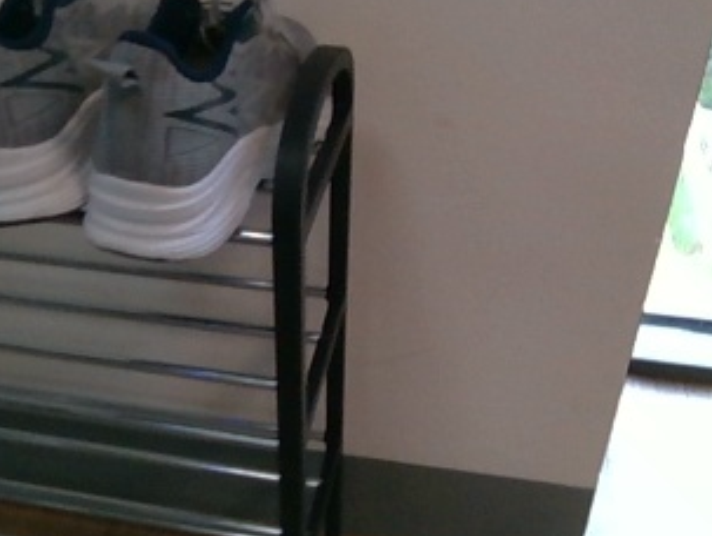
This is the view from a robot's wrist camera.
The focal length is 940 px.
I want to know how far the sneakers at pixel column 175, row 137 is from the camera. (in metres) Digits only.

0.440

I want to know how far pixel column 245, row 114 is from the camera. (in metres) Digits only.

0.453

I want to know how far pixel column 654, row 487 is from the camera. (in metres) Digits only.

0.971

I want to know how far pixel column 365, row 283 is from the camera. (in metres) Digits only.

0.697

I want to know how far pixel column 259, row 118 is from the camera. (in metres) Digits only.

0.461

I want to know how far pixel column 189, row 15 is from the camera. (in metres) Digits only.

0.456

